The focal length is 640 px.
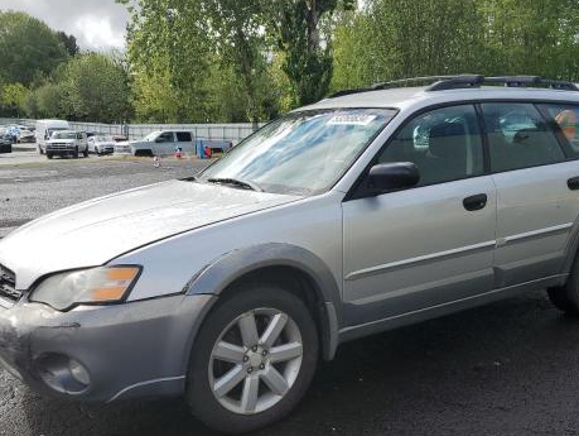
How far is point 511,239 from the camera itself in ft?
13.7

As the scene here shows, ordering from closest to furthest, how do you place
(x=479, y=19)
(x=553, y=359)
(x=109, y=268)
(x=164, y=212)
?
(x=109, y=268) → (x=164, y=212) → (x=553, y=359) → (x=479, y=19)

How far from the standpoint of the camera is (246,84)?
42952 mm

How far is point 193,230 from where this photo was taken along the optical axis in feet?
10.2

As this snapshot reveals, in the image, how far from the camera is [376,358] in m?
4.19

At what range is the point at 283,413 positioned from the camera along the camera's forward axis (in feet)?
10.7

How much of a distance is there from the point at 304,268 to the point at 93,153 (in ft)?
138

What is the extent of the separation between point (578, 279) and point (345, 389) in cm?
215

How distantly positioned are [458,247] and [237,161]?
1617mm

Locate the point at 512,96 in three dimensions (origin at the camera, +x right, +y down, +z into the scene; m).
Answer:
(1.57, -0.85, 4.53)

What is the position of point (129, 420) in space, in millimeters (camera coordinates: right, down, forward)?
(-851, 1073, 3377)

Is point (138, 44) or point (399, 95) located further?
point (138, 44)

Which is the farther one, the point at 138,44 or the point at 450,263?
the point at 138,44

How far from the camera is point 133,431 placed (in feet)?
10.7

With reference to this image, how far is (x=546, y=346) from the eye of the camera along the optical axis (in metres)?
4.35

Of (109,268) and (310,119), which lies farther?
(310,119)

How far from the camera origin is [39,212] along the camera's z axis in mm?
11921

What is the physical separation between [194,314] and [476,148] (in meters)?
2.25

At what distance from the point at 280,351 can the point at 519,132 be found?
7.81 ft

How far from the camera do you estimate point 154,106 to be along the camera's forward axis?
57965 millimetres

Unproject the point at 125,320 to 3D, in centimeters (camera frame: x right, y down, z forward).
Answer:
(-72, 45, 281)

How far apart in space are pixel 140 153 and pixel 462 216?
106 feet

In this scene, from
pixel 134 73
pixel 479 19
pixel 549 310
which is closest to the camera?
pixel 549 310
